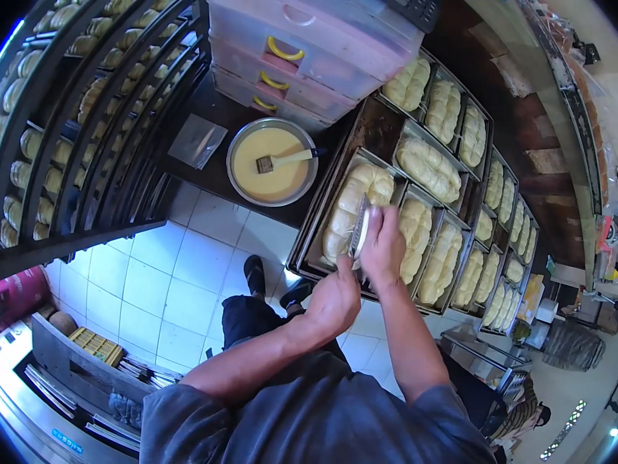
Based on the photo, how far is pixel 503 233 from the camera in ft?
2.55

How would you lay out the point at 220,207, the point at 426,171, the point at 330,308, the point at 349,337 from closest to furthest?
1. the point at 330,308
2. the point at 426,171
3. the point at 220,207
4. the point at 349,337

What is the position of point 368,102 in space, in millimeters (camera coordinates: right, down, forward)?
(129, -289, 460)

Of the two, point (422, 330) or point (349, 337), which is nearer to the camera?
point (422, 330)

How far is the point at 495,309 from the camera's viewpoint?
2.629ft

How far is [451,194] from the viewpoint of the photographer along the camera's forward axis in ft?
1.68

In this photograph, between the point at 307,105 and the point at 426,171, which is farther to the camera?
the point at 426,171

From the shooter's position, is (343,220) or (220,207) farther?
(220,207)

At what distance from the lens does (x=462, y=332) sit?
2.15m

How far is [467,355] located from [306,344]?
2427mm

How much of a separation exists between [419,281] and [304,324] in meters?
0.33

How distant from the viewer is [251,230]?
132.3cm

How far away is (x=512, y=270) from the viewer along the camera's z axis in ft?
2.75

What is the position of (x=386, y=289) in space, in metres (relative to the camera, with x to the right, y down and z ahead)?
(0.119, 0.089, 0.346)

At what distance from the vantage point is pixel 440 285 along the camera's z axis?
0.53 metres

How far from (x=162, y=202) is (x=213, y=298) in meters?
0.64

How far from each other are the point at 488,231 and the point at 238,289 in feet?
4.32

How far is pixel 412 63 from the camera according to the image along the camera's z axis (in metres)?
0.46

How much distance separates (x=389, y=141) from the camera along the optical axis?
1.591ft

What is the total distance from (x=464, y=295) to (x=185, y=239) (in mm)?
1399

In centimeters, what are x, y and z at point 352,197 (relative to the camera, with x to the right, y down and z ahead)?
(8.0, -6.3, 43.0)

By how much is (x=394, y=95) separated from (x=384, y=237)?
34.2 centimetres

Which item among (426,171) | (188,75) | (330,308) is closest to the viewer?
(330,308)
